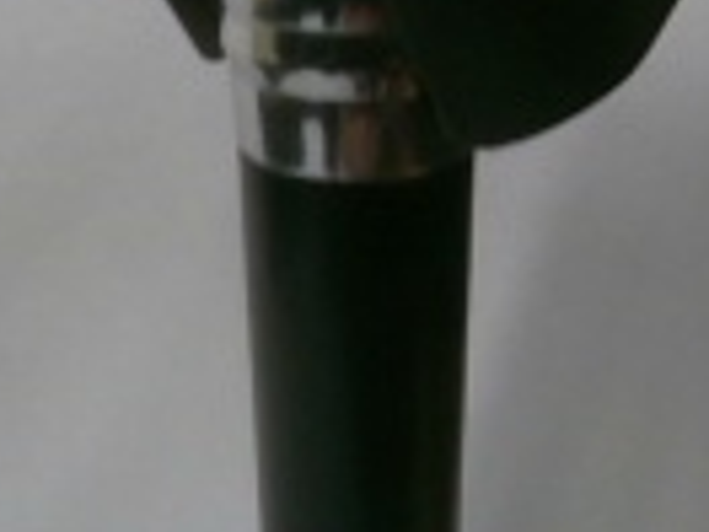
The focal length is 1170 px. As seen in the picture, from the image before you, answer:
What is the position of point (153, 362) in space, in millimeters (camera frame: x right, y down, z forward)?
(-42, 20, 240)

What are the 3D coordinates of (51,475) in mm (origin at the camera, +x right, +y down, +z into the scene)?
(-57, 39, 213)

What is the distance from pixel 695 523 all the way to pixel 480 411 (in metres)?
0.05

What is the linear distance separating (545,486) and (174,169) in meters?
0.12

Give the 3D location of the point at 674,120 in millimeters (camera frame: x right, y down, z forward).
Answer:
(90, -42, 349)

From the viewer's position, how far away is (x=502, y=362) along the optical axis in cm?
26.3

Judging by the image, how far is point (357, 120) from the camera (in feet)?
0.25

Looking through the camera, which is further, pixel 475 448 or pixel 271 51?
pixel 475 448

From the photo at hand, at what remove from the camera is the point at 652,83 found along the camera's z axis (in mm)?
361

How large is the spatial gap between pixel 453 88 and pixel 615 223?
0.24 meters

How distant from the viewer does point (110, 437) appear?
223mm

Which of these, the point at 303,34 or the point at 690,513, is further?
the point at 690,513

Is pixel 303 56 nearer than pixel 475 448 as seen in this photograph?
Yes

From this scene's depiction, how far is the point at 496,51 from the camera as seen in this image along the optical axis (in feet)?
0.23

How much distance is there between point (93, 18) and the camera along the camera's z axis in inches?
13.04

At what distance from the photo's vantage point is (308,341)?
8.4cm

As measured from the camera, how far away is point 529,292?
0.924ft

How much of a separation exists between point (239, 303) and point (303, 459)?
0.561 feet

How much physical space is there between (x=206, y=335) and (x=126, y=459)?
3.8cm

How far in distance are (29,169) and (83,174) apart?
0.01 metres

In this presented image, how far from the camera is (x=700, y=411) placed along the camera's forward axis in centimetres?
26.4
